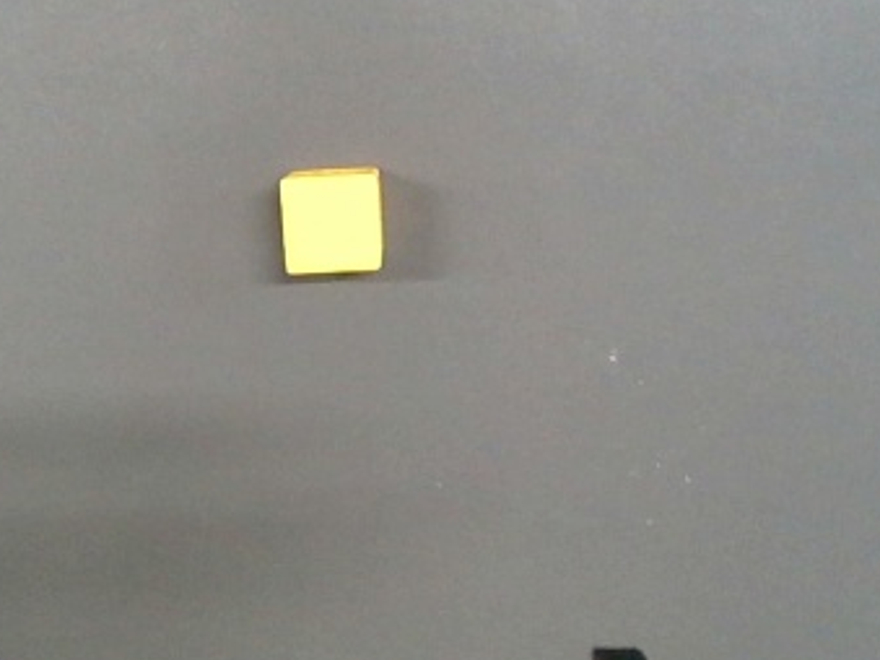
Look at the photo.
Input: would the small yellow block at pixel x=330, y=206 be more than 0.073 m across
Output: no
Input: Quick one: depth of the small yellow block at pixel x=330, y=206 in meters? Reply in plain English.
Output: About 0.521 m from the camera.
